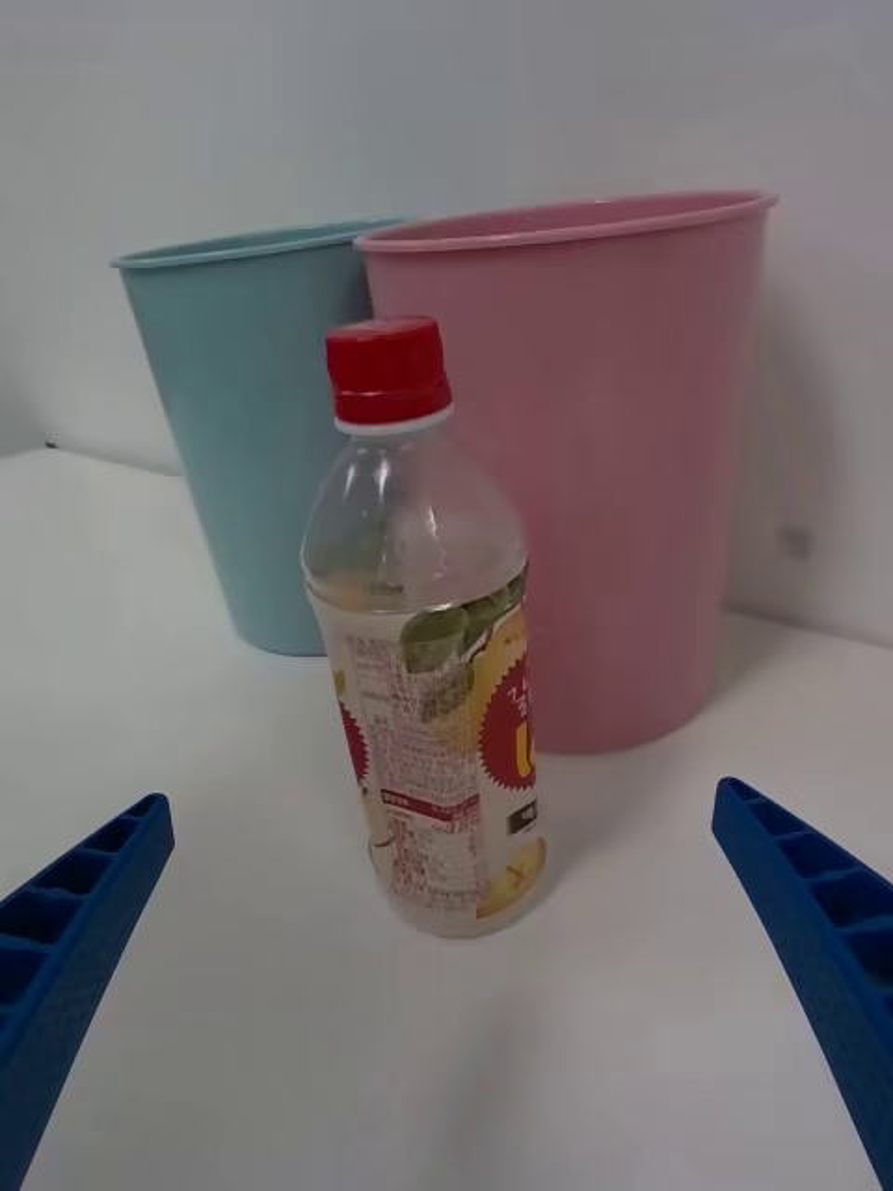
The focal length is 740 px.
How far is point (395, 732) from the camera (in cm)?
22.3
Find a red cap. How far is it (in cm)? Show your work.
Location: (389, 374)
Edge pixels: (331, 380), (443, 364)
Size in pixels = √((443 - 331)² + (380 - 364)²) = 113 px
True size ≈ 2.9 cm
Depth = focal length × true size / size in pixels = 740 × 2.9 / 113 = 19.0 cm
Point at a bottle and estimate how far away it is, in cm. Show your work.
Location: (432, 652)
Edge pixels: (326, 647), (525, 610)
Size in pixels = √((525 - 326)² + (647 - 610)²) = 202 px
True size ≈ 6.0 cm
Depth = focal length × true size / size in pixels = 740 × 6.0 / 202 = 22.0 cm
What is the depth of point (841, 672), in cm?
36.7
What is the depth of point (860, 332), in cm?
32.5
